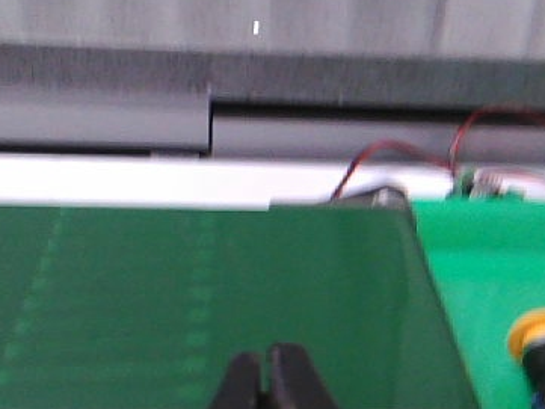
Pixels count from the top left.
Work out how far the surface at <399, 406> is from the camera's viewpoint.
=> 28.1cm, roughly.
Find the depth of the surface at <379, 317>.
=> It's about 32.6cm away.
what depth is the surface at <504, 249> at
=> It's roughly 48.8cm from the lens.
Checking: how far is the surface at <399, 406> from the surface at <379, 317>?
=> About 5.2cm apart.
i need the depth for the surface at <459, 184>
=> The surface at <459, 184> sits about 55.3cm away.
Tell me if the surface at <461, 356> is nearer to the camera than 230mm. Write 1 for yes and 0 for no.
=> 0
